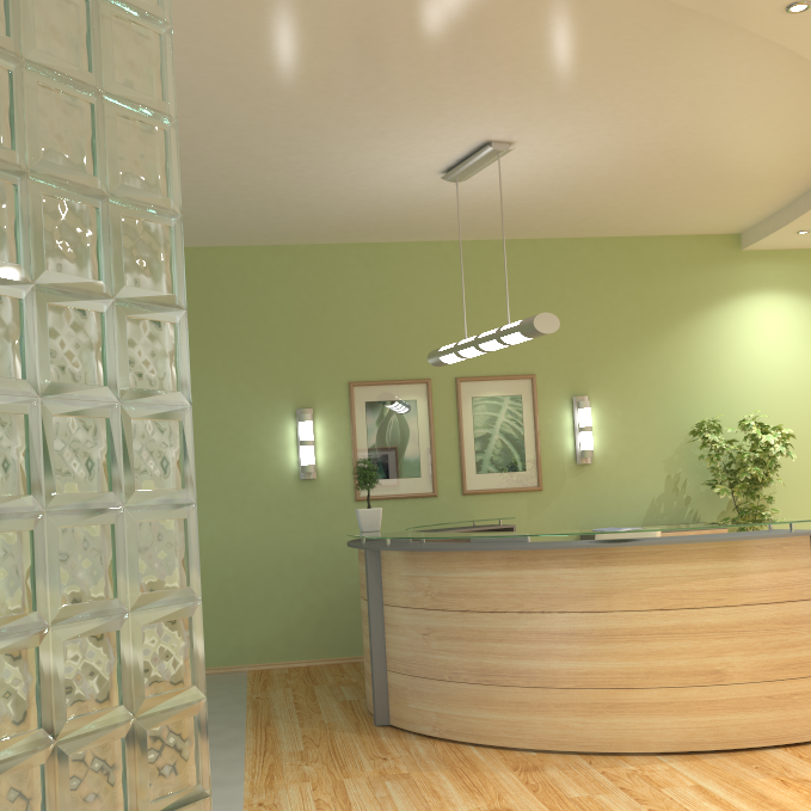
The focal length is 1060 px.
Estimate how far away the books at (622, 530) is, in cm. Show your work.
Endpoints: (598, 530), (642, 530)
Real span ≈ 22.6 cm
Span in the image = 642 - 598 = 44 px
Distance from the camera = focal length × real span / span in the image = 1060 × 22.6 / 44 = 544.5 cm
